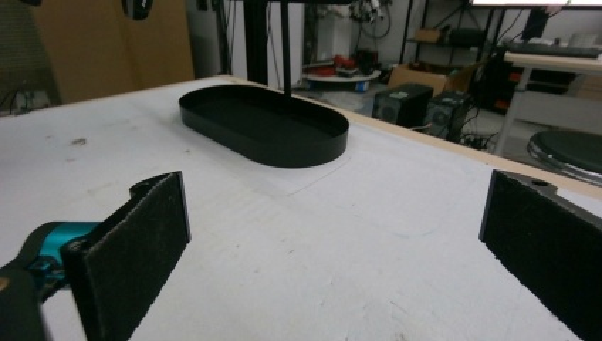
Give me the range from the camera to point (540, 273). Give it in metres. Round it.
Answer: about 0.07 m
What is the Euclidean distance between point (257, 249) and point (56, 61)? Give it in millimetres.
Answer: about 1722 mm
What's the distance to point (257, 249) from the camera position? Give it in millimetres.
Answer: about 251 mm
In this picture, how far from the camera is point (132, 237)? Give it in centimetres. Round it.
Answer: about 6 cm
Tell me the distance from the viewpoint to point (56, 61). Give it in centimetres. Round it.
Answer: about 144 cm
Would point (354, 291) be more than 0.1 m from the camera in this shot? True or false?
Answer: true
